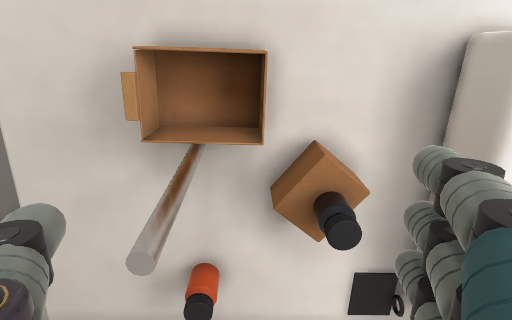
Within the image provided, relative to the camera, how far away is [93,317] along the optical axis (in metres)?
0.73

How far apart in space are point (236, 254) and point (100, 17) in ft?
1.68

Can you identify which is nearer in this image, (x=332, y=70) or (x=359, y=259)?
(x=332, y=70)

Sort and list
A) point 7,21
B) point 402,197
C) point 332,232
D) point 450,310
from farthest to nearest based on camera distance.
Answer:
point 402,197 → point 7,21 → point 332,232 → point 450,310

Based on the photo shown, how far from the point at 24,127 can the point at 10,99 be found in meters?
0.05

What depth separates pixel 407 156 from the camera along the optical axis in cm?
61.3

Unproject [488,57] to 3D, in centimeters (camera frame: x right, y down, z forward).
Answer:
(35.6, -15.7, 48.5)

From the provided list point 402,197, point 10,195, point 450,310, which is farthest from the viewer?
point 10,195

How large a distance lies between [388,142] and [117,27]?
0.52 metres

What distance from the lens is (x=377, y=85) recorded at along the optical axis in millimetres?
565

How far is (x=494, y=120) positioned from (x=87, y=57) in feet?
2.15

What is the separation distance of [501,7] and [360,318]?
2.258ft

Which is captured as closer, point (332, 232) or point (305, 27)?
point (332, 232)

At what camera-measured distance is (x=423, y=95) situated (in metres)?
0.57

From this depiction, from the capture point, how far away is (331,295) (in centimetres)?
72.7

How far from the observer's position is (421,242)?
178 mm

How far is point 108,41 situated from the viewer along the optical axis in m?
0.53

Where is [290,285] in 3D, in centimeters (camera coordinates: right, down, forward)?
(7.8, 28.3, 71.4)

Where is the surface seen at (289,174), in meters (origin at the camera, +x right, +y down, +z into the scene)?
(0.062, 0.027, 0.584)

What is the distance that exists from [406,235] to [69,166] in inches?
27.44

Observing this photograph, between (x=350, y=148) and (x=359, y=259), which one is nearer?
(x=350, y=148)

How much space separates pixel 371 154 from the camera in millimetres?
610

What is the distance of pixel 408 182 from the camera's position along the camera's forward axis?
0.63 metres
